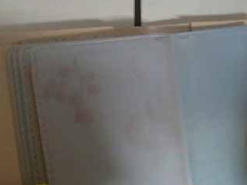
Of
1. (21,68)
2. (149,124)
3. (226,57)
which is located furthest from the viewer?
(226,57)

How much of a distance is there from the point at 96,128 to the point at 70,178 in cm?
1.8

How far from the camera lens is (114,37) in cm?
11.7

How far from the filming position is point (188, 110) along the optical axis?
13.4 cm

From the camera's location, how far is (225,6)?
165mm

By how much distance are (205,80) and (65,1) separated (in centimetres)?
7.2

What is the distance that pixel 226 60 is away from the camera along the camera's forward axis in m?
0.152

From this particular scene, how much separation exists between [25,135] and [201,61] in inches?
3.33

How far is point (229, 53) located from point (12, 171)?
114mm

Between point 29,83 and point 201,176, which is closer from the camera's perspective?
point 29,83

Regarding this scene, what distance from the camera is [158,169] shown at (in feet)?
0.402

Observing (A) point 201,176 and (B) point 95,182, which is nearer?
(B) point 95,182

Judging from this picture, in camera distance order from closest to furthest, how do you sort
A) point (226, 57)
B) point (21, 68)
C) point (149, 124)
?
point (21, 68) < point (149, 124) < point (226, 57)

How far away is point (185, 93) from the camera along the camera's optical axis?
133mm

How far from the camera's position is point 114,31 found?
0.120 m

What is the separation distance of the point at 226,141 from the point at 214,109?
17mm

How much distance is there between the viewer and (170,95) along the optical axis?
0.127 m

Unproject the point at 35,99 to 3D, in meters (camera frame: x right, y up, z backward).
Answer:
(-0.027, -0.002, -0.093)

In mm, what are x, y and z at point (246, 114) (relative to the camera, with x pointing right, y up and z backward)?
(63, -11, -162)

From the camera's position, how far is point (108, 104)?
4.28 inches

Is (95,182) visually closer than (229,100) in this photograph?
Yes

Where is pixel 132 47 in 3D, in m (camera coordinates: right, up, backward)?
(0.003, 0.017, -0.116)
